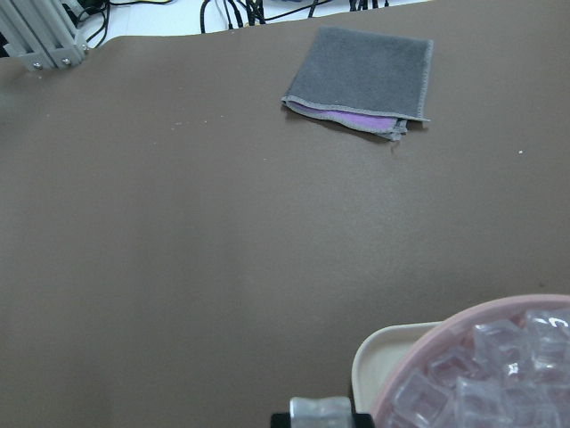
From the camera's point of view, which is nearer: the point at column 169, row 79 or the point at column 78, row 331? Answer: The point at column 78, row 331
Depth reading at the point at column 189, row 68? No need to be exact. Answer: 45 cm
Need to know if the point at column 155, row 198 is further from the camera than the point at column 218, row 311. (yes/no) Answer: Yes
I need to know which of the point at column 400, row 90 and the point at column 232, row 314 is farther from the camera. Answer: The point at column 400, row 90
